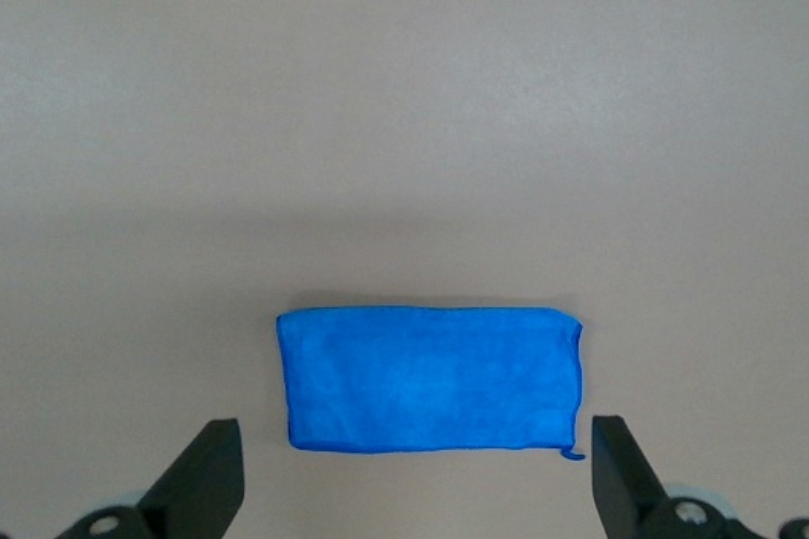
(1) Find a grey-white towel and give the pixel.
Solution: no grey-white towel visible
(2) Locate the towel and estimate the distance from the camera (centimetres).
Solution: 430,376, 59.3 centimeters
